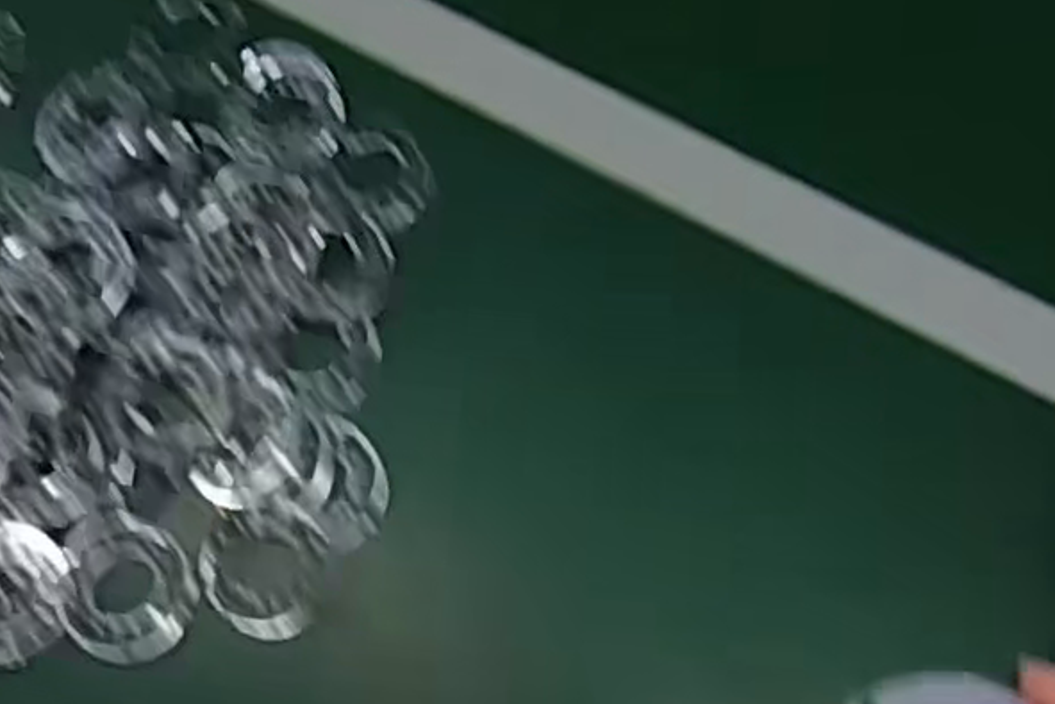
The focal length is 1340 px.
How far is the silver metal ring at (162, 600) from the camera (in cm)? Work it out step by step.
Edges: (121, 509), (121, 665)
Actual size ≈ 7.0 cm
Size in the image = 665 - 509 = 156 px
Distance from the camera = focal length × actual size / size in the image = 1340 × 7.0 / 156 = 60.1 cm
